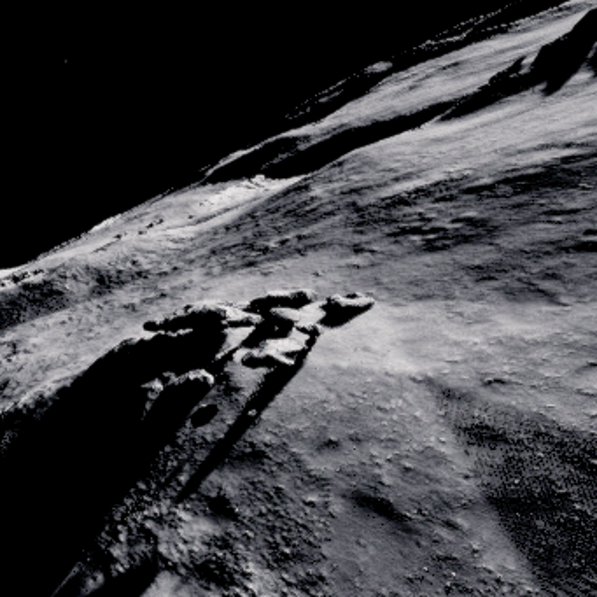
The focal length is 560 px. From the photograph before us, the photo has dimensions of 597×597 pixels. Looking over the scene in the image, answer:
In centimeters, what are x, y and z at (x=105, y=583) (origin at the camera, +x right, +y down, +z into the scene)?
(-279, 400, 824)

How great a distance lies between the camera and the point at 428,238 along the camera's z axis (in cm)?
1684

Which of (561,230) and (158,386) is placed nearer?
(158,386)

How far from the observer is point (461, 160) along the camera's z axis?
24.0 metres

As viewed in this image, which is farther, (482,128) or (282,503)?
(482,128)

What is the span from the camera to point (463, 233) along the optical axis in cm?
1611

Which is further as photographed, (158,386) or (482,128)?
(482,128)

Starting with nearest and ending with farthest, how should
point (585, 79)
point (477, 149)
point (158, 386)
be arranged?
point (158, 386) → point (477, 149) → point (585, 79)

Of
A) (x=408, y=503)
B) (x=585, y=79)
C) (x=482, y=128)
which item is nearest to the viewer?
(x=408, y=503)

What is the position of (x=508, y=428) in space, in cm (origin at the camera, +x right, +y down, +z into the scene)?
(292, 177, 893)

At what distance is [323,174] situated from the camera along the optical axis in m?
35.4

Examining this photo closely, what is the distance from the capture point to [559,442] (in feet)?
27.7

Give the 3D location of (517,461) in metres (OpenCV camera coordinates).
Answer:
(2.85, 2.10, 8.45)

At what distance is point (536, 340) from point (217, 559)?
6305 millimetres

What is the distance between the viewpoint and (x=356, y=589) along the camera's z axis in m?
7.60

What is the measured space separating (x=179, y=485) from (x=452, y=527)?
4.42 metres

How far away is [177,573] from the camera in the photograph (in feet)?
27.1

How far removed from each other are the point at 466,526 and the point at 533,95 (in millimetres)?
32840

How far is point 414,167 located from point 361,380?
58.3 feet

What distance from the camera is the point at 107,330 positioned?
2397cm

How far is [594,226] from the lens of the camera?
13388 mm

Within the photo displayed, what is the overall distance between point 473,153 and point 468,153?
16.2 inches

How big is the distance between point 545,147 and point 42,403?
18.2 meters
